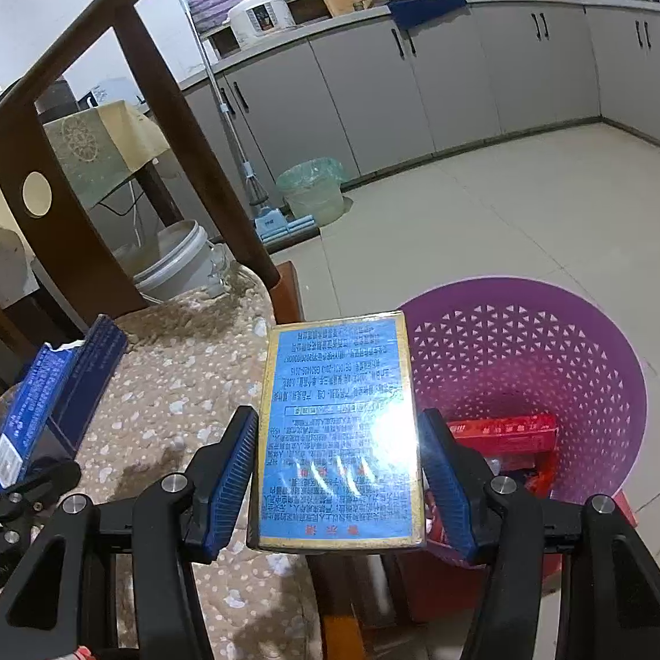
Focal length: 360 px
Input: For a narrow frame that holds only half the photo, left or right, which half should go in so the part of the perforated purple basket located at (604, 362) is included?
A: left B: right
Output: B: right
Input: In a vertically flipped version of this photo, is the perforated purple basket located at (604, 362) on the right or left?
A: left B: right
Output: B: right
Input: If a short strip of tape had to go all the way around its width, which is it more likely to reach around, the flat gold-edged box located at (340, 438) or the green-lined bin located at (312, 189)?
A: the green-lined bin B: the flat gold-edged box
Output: B: the flat gold-edged box
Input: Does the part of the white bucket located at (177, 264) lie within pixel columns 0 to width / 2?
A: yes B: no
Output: A: yes
